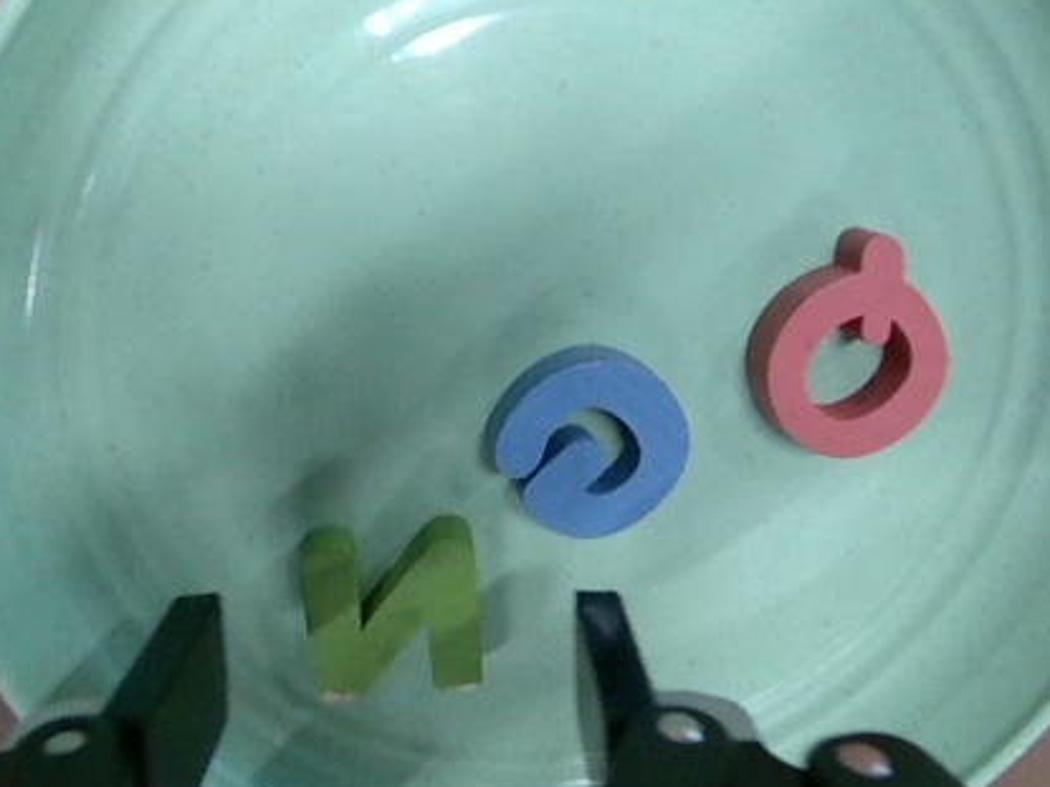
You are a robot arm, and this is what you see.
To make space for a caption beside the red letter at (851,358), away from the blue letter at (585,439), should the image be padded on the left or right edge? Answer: right
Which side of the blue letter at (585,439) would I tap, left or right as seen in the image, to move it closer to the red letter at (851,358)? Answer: left
